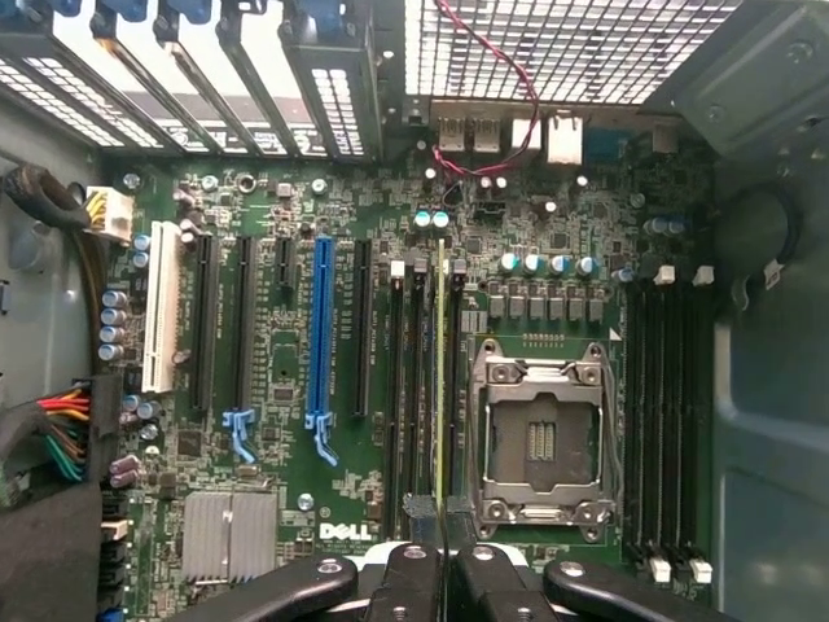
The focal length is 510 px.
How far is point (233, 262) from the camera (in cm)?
27.0
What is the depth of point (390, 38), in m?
0.19
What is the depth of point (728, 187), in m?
0.26
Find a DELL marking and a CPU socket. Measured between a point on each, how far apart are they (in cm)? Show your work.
DELL marking: pixel (346, 530), depth ≈ 26.3 cm
CPU socket: pixel (540, 433), depth ≈ 26.5 cm
Offset in the image plane ≈ 11.3 cm
Depth offset = 26.5 − 26.3 = 0.2 cm
Straight-line distance = √(offset in the image plane² + depth offset²) = √(11.3² + 0.2²) = 11.3 cm
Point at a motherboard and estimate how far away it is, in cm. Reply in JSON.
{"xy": [280, 375], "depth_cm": 26.7}
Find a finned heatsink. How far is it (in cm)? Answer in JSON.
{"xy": [227, 533], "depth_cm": 25.5}
